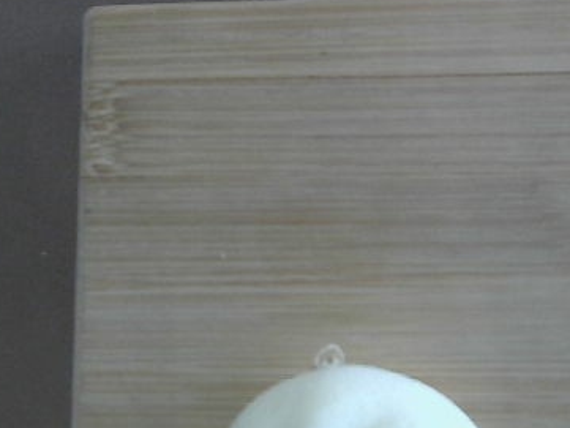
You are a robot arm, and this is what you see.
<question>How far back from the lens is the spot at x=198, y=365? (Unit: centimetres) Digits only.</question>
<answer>16.8</answer>
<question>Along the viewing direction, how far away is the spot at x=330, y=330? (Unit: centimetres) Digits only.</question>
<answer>16.6</answer>
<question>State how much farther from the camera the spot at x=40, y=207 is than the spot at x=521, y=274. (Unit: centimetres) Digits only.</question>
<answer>2.7</answer>
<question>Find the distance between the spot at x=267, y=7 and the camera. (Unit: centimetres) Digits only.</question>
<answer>17.2</answer>
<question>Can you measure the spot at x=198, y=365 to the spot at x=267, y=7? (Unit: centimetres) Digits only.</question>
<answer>8.5</answer>
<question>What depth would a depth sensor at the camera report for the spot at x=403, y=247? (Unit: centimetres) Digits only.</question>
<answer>16.5</answer>
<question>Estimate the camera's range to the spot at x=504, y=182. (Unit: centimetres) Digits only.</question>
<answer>16.4</answer>
